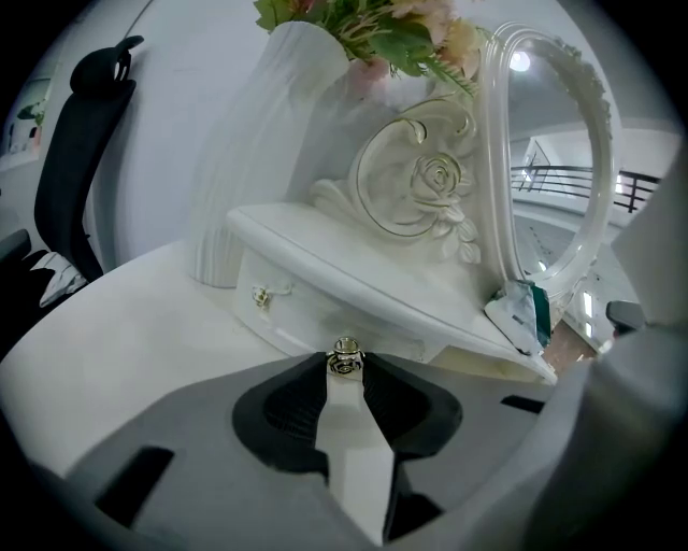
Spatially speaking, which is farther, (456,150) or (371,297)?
(456,150)

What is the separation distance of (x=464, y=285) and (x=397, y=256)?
0.427ft

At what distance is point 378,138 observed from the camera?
14.4 centimetres

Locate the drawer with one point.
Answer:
[414,348]

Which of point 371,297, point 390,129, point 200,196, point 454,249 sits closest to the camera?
point 371,297

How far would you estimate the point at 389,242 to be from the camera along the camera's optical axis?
199 mm

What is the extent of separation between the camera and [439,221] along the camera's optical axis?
0.606 feet

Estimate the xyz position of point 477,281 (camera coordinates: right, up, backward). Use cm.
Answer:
(21.1, -1.1, -21.3)

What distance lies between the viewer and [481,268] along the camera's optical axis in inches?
8.05

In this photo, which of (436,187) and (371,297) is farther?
(436,187)

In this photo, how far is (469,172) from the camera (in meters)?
0.15

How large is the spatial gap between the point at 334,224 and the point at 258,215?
94 mm

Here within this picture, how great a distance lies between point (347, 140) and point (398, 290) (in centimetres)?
18.9

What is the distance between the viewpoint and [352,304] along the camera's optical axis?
0.08 meters

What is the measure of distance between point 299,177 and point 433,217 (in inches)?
6.73

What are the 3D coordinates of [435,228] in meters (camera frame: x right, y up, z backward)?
(0.119, 0.059, -0.189)

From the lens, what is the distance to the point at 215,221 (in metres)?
0.11

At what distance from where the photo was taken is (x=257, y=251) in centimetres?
7.8
